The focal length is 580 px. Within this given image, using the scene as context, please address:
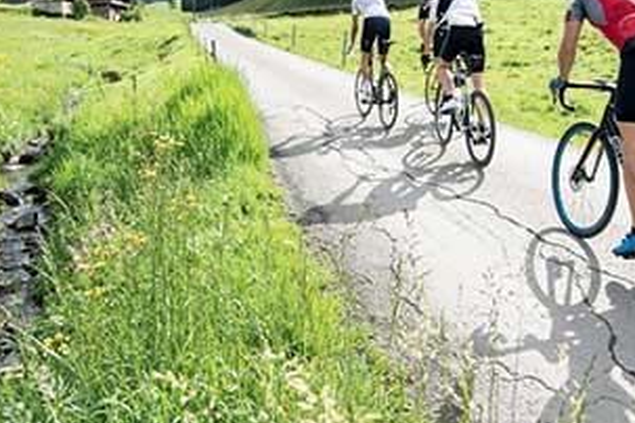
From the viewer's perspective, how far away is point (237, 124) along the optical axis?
8.38 metres

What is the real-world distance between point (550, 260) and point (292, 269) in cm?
219

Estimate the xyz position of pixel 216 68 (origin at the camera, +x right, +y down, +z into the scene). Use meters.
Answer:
(-1.82, -2.72, 11.05)

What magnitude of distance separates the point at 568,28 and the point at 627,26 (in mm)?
751

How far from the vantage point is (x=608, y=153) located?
4.87 metres

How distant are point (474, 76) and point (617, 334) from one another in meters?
4.69

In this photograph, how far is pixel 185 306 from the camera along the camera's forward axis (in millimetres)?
3705

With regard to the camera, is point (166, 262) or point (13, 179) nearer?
point (166, 262)

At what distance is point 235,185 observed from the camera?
675 centimetres

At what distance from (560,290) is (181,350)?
2.72 m

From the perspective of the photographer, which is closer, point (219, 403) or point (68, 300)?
point (219, 403)

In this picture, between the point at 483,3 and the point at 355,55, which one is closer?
the point at 355,55

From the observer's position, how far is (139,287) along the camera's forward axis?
397cm

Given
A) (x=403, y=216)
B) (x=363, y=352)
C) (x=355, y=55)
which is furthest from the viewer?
(x=355, y=55)

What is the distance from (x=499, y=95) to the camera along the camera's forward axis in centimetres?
1382

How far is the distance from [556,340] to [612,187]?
1.85m

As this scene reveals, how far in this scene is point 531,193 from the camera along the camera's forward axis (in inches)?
252

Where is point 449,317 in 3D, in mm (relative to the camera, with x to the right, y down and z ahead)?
(940, 729, 4070)

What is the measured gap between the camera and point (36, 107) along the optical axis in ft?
49.6

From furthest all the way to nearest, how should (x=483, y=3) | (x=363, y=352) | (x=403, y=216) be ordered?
1. (x=483, y=3)
2. (x=403, y=216)
3. (x=363, y=352)

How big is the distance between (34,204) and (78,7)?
77.9 m

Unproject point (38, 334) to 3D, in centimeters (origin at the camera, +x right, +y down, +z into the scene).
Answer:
(-216, 94, 513)

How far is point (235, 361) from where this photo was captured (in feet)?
11.1
